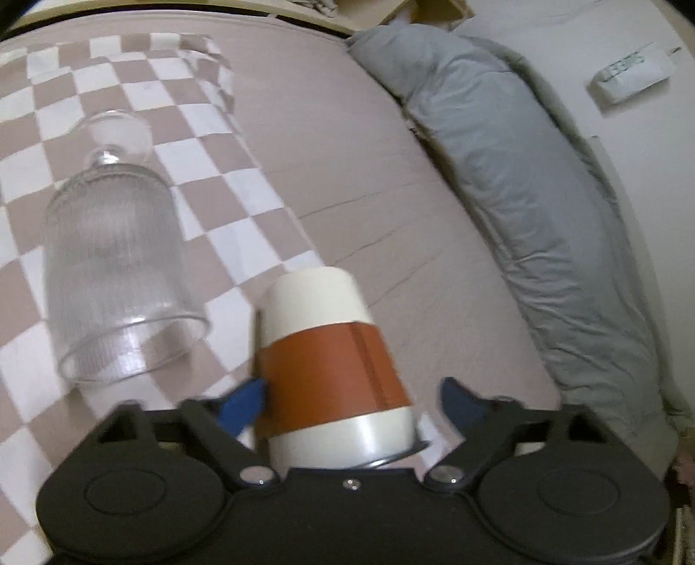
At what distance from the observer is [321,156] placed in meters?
0.405

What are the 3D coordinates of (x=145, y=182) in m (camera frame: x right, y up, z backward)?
(-0.088, 0.050, -0.108)

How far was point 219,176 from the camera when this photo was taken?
0.206 m

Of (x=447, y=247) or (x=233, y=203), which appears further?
(x=447, y=247)

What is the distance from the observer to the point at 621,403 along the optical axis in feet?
2.299

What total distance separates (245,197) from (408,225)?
0.330m

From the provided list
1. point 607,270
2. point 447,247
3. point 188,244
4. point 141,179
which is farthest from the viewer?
point 607,270

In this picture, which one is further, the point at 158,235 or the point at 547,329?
the point at 547,329

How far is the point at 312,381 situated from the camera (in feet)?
0.402

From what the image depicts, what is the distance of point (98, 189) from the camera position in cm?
9.1

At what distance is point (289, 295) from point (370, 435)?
8.2cm

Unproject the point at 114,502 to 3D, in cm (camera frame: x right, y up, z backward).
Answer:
(-4.4, -3.7, -3.8)

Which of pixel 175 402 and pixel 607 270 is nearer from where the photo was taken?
pixel 175 402

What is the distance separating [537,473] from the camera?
51 millimetres

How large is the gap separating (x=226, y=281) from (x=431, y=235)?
0.420m

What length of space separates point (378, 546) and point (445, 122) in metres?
0.725

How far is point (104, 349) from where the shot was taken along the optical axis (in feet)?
0.398

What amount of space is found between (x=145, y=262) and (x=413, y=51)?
2.412ft

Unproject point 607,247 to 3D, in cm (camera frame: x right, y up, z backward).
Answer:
(70.6, 15.2, -69.1)

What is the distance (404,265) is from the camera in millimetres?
455

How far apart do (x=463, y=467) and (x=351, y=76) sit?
0.697 metres

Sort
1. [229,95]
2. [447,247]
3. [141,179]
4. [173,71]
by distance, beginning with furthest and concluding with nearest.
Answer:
[447,247], [229,95], [173,71], [141,179]

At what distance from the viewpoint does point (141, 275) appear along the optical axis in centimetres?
9.4
